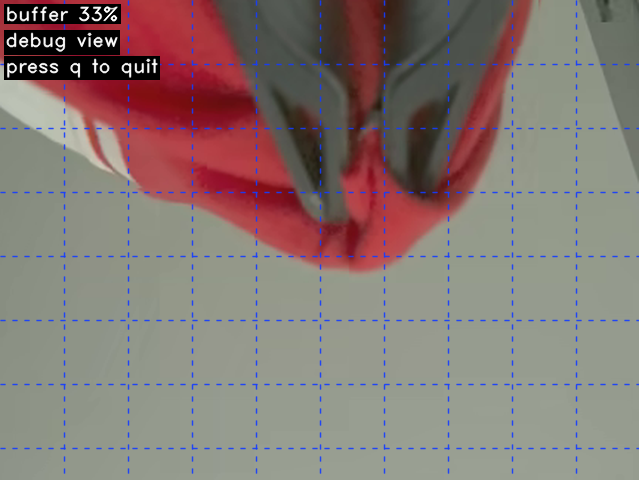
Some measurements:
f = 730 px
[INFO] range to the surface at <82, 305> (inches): 32.5
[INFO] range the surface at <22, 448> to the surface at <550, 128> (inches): 28.3
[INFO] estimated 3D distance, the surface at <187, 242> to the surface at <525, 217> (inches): 13.9
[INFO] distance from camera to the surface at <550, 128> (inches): 19.9
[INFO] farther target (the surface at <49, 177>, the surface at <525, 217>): surface at <49, 177>
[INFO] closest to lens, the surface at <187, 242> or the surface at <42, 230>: surface at <187, 242>
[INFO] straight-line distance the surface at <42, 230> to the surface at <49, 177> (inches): 2.5
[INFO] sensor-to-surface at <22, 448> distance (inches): 34.7
